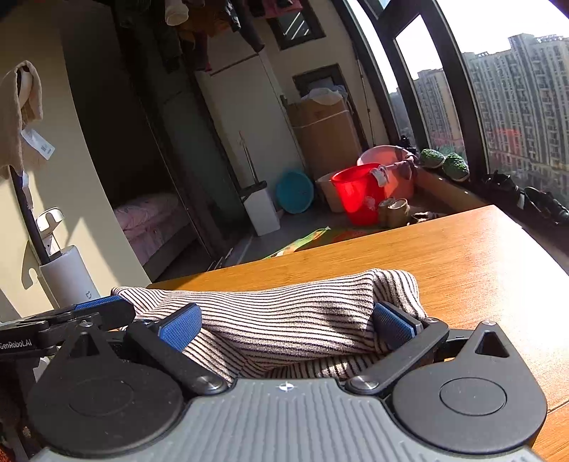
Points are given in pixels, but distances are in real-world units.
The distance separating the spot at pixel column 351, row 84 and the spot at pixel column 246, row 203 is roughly 145.2 cm.
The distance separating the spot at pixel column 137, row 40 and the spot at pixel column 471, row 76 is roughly 196.1 cm.
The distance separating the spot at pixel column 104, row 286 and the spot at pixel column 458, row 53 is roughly 163.9 cm.
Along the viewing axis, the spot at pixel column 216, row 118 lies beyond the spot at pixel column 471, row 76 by 150.6 cm.
